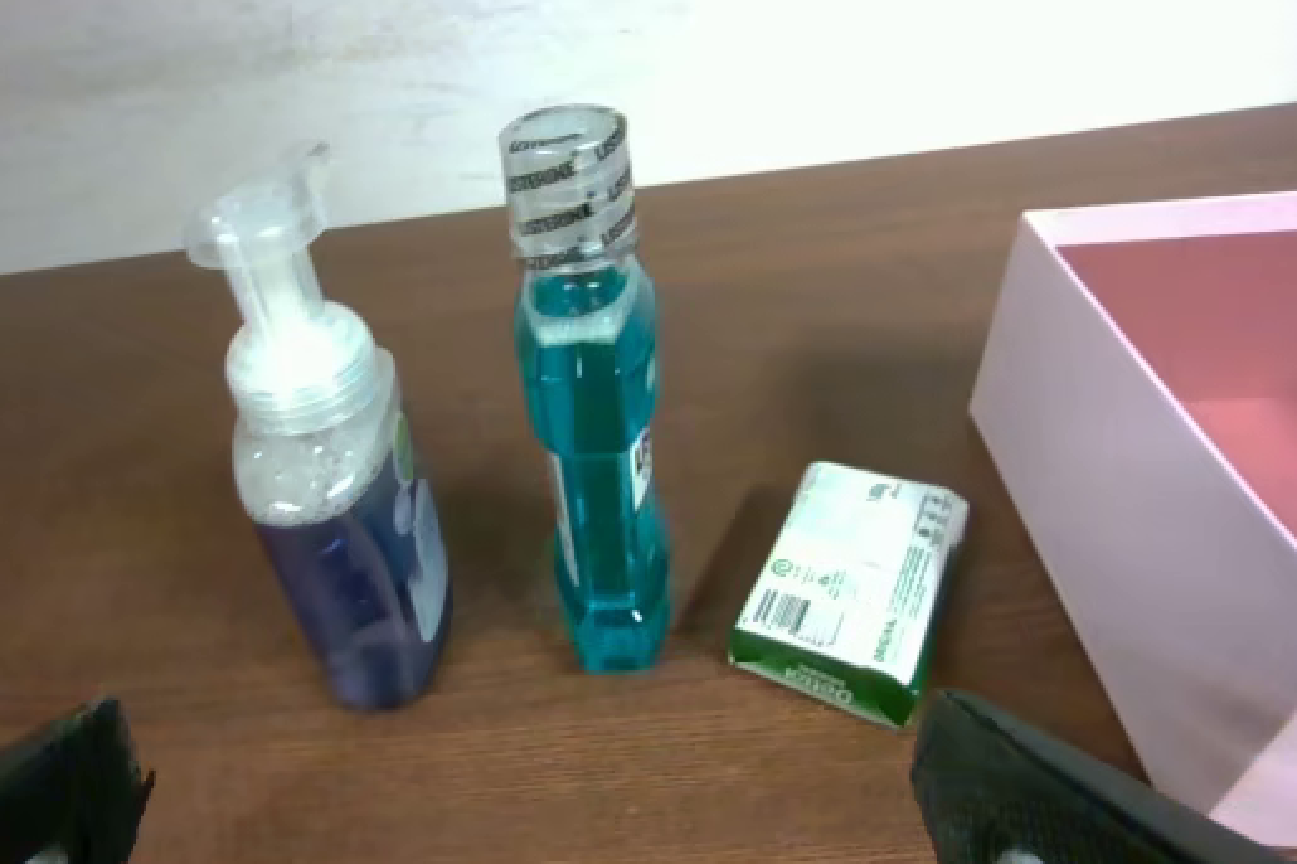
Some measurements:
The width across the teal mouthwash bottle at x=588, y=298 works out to 3.4 cm.
